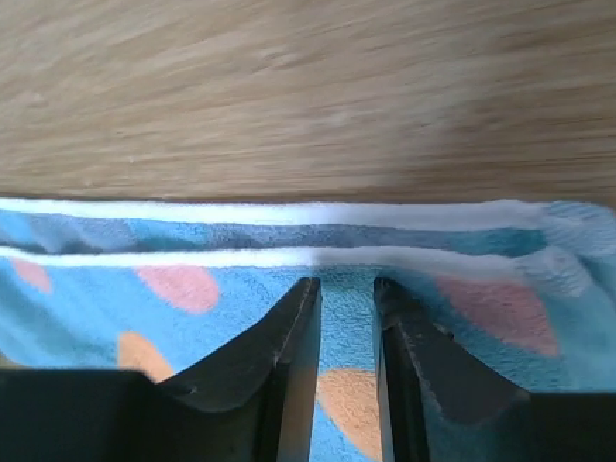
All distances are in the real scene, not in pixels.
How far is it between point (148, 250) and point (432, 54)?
5.58 inches

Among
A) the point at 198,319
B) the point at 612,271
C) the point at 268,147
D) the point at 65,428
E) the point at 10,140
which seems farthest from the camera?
the point at 10,140

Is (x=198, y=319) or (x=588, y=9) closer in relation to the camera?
(x=588, y=9)

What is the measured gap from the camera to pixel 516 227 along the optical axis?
0.366 ft

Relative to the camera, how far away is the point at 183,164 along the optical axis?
0.175 meters

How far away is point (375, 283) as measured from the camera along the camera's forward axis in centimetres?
13.6

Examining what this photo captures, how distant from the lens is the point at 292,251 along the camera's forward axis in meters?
0.159

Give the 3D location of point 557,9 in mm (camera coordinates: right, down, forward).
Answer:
(41, -36, 86)

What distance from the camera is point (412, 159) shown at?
0.397 feet

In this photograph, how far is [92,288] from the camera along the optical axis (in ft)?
0.851

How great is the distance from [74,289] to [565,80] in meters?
0.246

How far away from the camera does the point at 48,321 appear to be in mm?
326

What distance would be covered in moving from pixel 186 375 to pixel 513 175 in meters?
0.072

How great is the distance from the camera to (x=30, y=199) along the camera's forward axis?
0.869 feet

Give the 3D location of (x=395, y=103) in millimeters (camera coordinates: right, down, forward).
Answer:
(19, -27, 115)

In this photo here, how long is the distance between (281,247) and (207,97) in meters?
0.046

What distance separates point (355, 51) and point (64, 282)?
0.214 m

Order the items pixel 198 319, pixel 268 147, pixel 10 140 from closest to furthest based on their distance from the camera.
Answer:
pixel 268 147 → pixel 198 319 → pixel 10 140

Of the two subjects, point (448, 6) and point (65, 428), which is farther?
point (448, 6)

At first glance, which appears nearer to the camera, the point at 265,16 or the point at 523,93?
the point at 523,93

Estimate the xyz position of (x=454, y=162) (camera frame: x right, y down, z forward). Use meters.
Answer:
(0.031, -0.015, 0.115)

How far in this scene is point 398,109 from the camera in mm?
116
